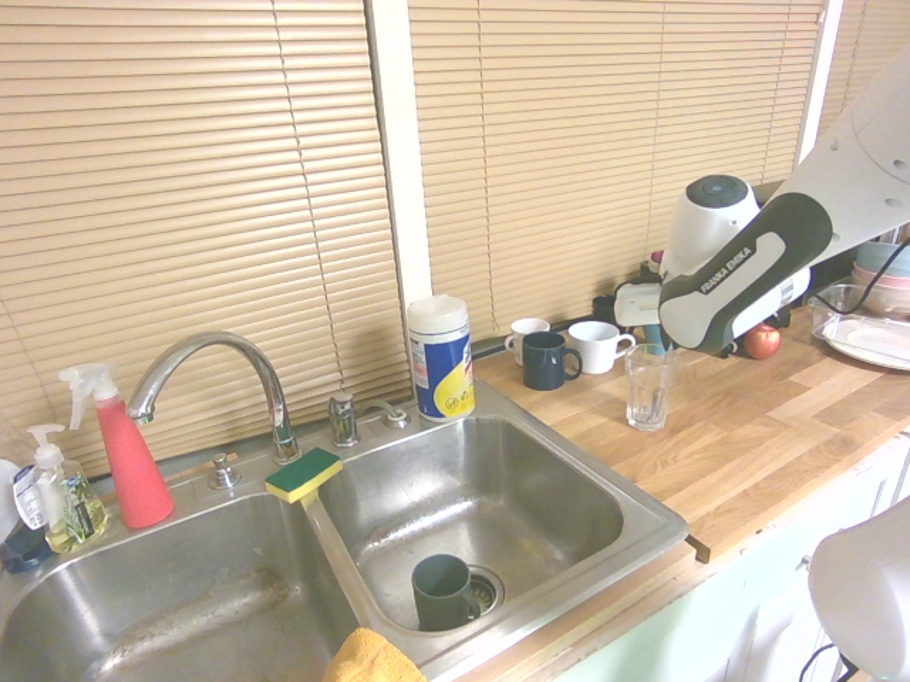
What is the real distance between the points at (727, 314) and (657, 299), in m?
0.216
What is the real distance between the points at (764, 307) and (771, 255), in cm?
12.7
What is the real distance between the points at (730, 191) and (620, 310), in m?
0.235
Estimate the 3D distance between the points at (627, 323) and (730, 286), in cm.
28.7
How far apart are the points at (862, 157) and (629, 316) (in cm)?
42.1
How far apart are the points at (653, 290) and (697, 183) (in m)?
0.177
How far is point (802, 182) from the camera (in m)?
0.493
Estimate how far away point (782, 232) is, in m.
0.507
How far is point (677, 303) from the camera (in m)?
0.651
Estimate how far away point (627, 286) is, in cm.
81.4
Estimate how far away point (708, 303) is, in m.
0.613
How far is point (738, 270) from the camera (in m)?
0.562
